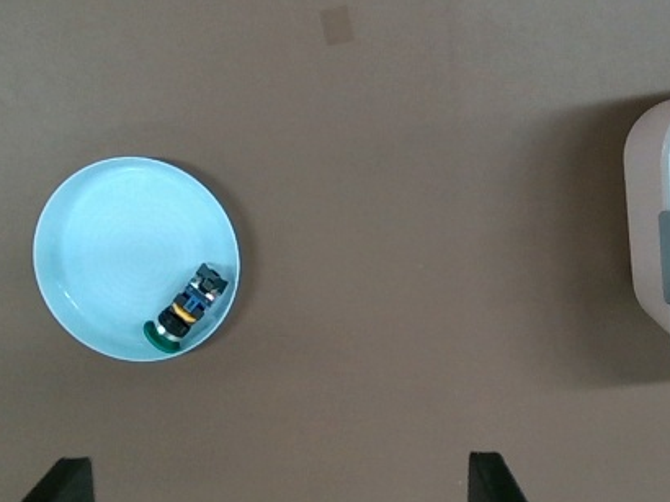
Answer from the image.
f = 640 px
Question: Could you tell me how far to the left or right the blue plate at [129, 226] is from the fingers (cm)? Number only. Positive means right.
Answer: -16.6

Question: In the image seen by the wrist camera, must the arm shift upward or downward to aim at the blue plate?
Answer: up

